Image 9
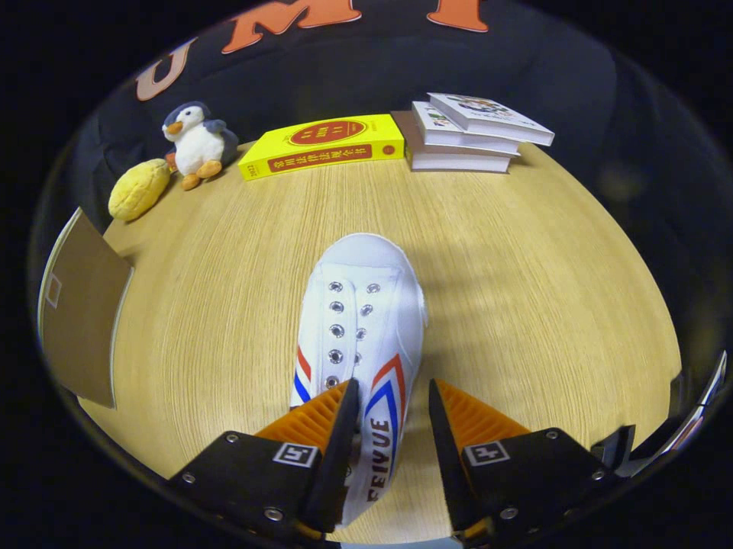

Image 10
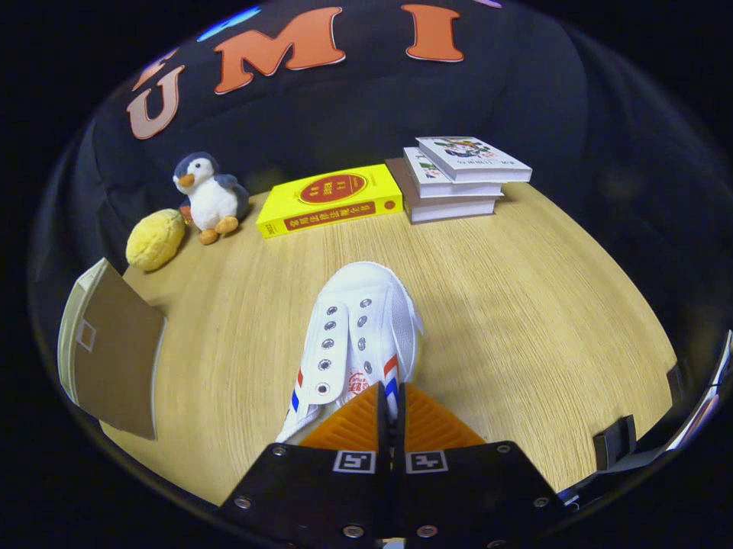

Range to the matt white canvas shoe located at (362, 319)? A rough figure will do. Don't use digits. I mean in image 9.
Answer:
One hundred forty-nine millimetres.
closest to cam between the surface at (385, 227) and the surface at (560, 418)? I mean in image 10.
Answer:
The surface at (560, 418).
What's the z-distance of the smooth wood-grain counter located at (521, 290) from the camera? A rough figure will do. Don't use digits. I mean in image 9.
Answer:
One hundred ninety-six millimetres.
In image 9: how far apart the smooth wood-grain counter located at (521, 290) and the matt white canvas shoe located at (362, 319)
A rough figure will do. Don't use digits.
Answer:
One hundred fifty-two millimetres.
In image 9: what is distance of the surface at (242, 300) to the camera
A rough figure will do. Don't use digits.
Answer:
Two hundred twenty-one millimetres.
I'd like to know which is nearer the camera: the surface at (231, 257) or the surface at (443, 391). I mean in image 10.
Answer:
The surface at (443, 391).
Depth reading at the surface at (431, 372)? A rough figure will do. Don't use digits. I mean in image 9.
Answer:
One hundred sixty-four millimetres.
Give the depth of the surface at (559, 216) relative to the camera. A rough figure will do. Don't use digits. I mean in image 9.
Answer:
Two hundred fifty-two millimetres.
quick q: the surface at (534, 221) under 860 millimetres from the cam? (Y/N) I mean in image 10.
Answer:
Y.
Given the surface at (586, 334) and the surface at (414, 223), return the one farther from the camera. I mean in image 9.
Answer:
The surface at (414, 223).
